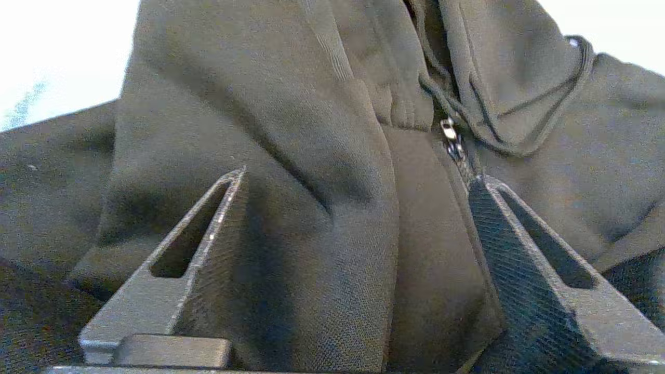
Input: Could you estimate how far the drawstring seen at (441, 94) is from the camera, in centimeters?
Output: 19.8 cm.
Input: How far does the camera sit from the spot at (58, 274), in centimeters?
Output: 14.0 cm.
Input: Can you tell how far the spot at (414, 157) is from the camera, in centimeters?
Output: 18.8 cm.
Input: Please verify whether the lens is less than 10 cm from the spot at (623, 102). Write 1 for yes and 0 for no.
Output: 0
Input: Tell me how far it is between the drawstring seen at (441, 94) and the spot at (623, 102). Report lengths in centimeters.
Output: 14.3 cm.
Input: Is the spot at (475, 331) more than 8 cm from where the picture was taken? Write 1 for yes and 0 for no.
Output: 1
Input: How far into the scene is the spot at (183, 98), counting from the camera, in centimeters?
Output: 13.6 cm.
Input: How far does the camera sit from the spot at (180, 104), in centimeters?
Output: 13.6 cm.
